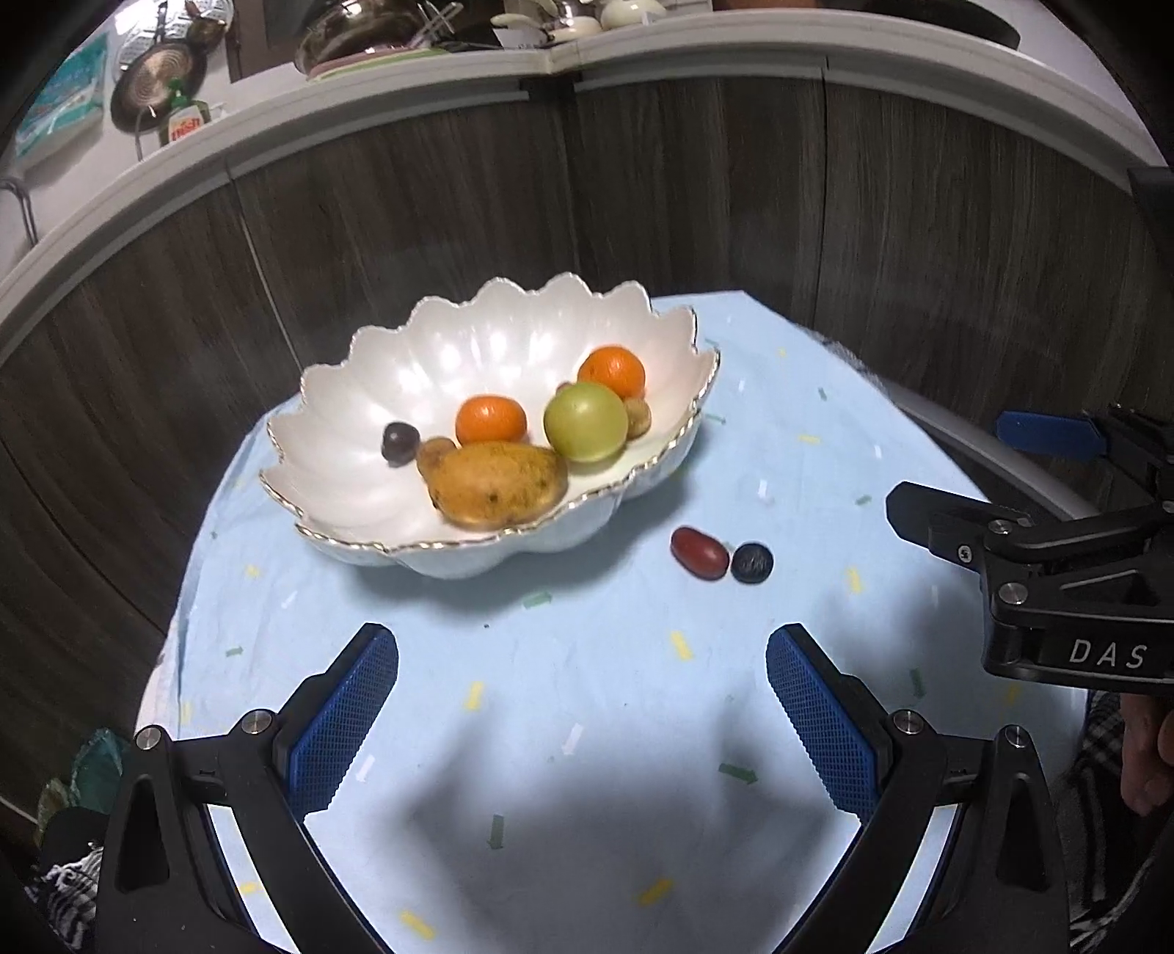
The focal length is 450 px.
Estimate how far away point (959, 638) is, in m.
0.158
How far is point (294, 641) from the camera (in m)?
0.206
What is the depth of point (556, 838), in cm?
13.6
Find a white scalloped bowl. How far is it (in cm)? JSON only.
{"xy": [515, 343], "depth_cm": 35.5}
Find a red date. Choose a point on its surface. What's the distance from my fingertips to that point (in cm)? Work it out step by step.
Where the fingertips would meet: at (581, 616), depth ≈ 13.1 cm
Red date: at (695, 548), depth ≈ 21.3 cm
Ahead = object depth - fingertip depth = 21.3 - 13.1 = 8.2 cm
Right of the fingertips ≈ 5.5 cm
Down from the fingertips ≈ -1.1 cm
Straight-line distance = √(ahead² + right² + down²) = √(8.2² + 5.5² + (-1.1)²) = 9.9 cm
